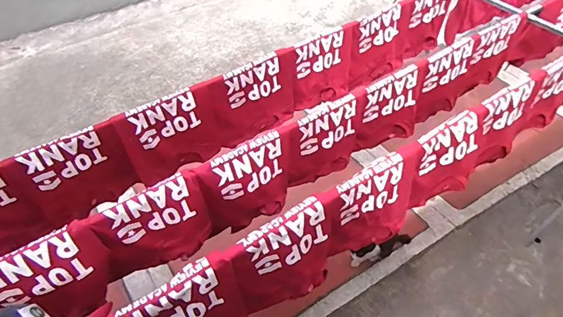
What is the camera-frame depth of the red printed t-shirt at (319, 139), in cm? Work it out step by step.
Opposite edges: (353, 94), (288, 186)
True size across the line of sight ~ 41.2 cm
Size in the image = sqrt((353 - 288)**2 + (186 - 94)**2) = 113 px
Focal length ~ 370 px
Depth = focal length * true size / size in the image = 370 * 41.2 / 113 = 134.9 cm
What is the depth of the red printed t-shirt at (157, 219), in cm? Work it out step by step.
Opposite edges: (95, 234), (203, 196)
True size across the line of sight ~ 35.3 cm
Size in the image = sqrt((203 - 95)**2 + (234 - 196)**2) = 114 px
Depth = focal length * true size / size in the image = 370 * 35.3 / 114 = 114.6 cm
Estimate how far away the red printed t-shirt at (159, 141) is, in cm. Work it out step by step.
Opposite edges: (126, 153), (213, 113)
True size across the line of sight ~ 37.1 cm
Size in the image = sqrt((213 - 126)**2 + (153 - 113)**2) = 96 px
Depth = focal length * true size / size in the image = 370 * 37.1 / 96 = 143.0 cm
